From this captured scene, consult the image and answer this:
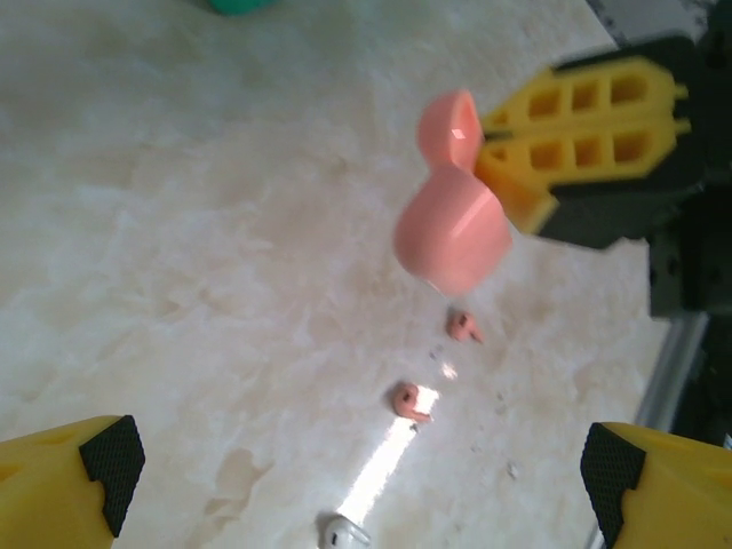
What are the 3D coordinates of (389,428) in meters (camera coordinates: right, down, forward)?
(0.021, 0.104, 0.311)

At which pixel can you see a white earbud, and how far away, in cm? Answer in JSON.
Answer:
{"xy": [340, 532], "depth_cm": 27.2}

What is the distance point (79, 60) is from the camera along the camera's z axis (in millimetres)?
260

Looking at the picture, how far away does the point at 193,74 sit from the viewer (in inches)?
11.38

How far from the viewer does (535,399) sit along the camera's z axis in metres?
0.372

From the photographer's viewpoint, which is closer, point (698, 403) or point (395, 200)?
point (395, 200)

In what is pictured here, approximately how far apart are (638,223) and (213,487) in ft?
0.816

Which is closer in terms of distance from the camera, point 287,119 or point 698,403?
point 287,119

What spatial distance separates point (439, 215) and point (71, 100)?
246 mm

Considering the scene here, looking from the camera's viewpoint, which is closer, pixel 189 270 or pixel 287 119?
pixel 189 270

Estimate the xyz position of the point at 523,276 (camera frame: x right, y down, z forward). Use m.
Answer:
(0.142, -0.002, 0.388)

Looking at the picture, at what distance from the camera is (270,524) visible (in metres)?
0.267

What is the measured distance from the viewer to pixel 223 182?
28.7cm

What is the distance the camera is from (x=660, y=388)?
17.36 inches

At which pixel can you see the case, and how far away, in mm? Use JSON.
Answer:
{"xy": [452, 223], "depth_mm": 118}

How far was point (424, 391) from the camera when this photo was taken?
328 mm

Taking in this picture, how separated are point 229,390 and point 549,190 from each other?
8.30 inches

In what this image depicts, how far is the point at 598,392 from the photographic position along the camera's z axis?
40.6 cm

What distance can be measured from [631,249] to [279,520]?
1.378 ft
